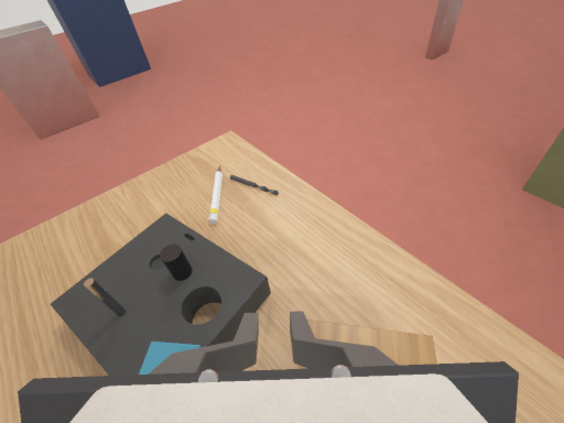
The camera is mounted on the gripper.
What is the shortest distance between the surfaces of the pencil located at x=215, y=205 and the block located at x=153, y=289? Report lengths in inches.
1.2
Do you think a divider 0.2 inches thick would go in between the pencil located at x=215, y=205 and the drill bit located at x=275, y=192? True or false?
True
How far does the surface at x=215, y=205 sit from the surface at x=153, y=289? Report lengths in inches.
5.1
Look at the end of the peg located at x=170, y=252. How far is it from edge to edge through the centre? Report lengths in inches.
0.7
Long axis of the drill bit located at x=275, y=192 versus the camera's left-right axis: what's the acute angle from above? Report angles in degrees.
31
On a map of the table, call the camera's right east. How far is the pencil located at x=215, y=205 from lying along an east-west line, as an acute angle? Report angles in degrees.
86
